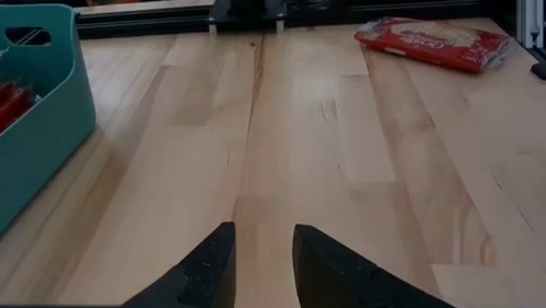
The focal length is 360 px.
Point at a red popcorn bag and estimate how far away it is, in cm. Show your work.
Position in the image: (467, 49)
Edges: (360, 28), (501, 56)
Size in the image = √((501 - 360)² + (56 - 28)²) = 144 px
Physical size ≈ 17.3 cm
Depth = focal length · physical size / size in the image = 360 · 17.3 / 144 = 43.2 cm
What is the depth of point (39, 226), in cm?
29.2
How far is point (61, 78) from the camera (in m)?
0.39
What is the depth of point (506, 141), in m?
0.32
